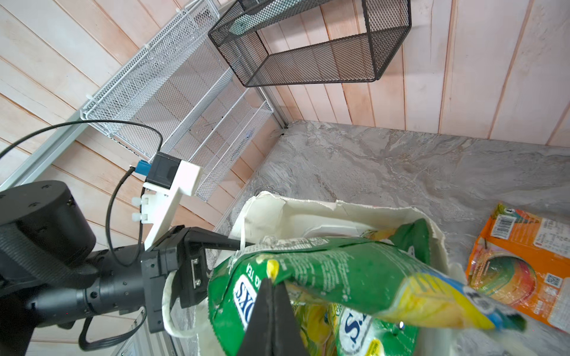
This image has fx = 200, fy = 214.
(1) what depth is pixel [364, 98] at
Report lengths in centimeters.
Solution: 51.4 centimeters
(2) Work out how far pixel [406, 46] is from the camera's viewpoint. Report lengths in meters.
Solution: 0.375 meters
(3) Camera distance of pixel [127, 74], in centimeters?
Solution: 40.6 centimeters
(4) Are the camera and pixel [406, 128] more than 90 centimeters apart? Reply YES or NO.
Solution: NO
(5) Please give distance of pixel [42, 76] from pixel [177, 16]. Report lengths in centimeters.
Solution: 30.4 centimeters
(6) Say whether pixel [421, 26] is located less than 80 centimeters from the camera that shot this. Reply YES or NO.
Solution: YES
